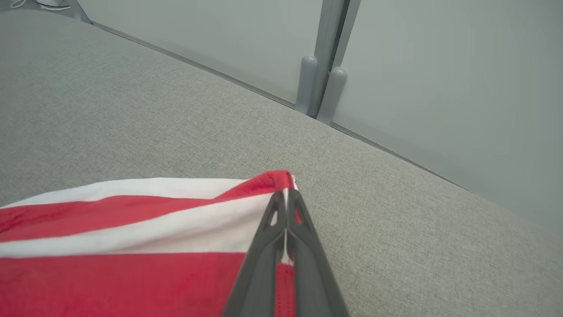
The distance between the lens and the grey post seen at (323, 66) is 492 millimeters.
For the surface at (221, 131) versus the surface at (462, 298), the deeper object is the surface at (221, 131).
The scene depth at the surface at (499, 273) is 179 millimeters.
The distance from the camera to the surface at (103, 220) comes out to 158 millimeters.
